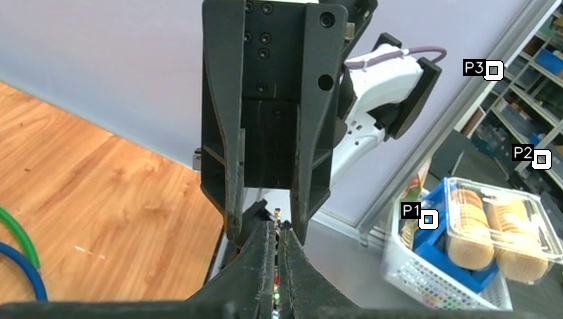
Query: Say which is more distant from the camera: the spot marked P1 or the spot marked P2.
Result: the spot marked P2
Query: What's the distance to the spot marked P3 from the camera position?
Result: 75.1 centimetres
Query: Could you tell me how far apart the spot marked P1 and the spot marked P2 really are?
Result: 434.2 centimetres
